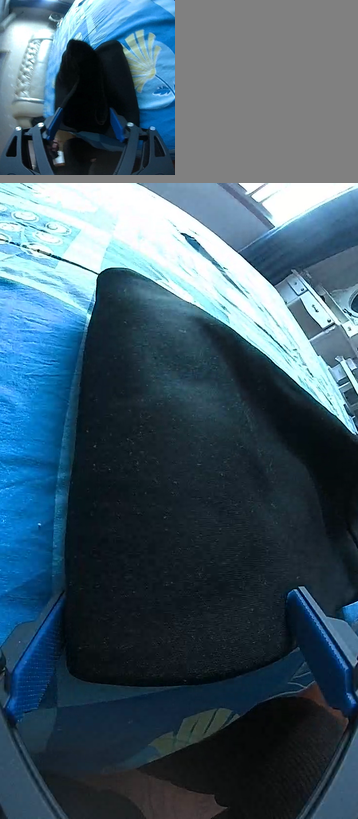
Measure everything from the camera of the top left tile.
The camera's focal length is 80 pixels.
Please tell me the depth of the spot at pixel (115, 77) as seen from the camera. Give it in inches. 5.0
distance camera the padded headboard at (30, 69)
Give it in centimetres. 115.1
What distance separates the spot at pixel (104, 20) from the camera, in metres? 0.189
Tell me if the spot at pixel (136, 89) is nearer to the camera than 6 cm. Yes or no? no
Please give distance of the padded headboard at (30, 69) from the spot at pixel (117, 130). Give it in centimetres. 150.6
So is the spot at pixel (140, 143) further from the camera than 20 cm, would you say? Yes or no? no
